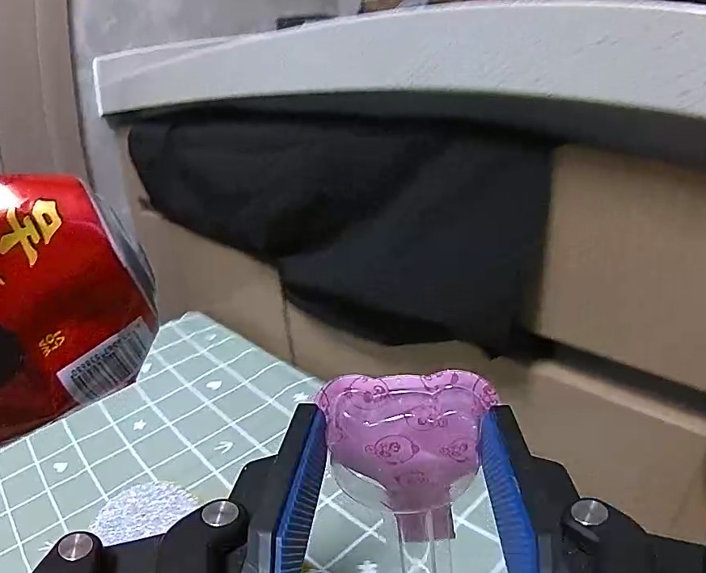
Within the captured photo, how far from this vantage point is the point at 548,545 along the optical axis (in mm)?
70

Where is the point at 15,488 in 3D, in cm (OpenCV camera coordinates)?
(-33.6, 19.4, 37.8)

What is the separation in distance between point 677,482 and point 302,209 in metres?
0.368

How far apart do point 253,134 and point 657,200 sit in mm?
364

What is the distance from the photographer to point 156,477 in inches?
15.89

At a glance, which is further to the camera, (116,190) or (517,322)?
(116,190)

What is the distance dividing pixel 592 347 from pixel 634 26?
0.648 feet

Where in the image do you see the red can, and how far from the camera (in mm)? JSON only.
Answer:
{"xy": [9, 299], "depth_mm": 125}

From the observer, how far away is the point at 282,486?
0.088 metres

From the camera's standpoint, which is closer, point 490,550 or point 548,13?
point 548,13

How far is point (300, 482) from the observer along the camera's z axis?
0.092 meters

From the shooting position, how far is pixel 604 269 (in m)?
0.268

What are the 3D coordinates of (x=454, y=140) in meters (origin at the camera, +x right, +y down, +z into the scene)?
(0.065, -0.095, 0.310)

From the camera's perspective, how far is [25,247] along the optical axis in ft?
0.418

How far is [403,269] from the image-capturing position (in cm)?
35.3

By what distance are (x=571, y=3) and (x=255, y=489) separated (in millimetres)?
246

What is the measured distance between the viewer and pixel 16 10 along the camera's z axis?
619mm

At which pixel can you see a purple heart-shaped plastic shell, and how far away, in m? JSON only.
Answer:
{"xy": [405, 436], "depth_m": 0.120}

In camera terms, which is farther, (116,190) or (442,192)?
(116,190)
